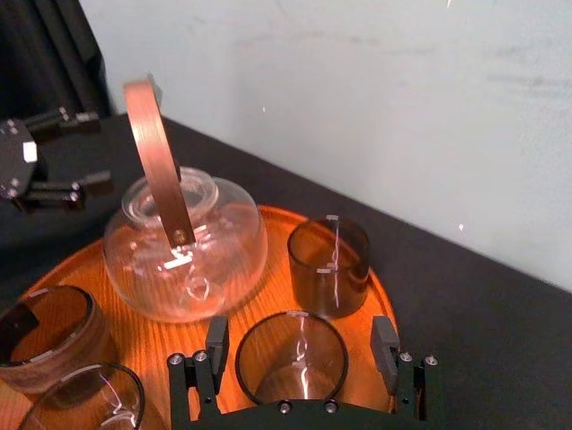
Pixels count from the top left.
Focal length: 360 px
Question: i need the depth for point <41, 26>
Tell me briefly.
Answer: Estimated at 790 mm.

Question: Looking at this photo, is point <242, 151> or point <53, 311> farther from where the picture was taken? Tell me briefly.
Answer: Farther: point <242, 151>

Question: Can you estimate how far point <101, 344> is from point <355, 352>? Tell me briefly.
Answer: approx 186 mm

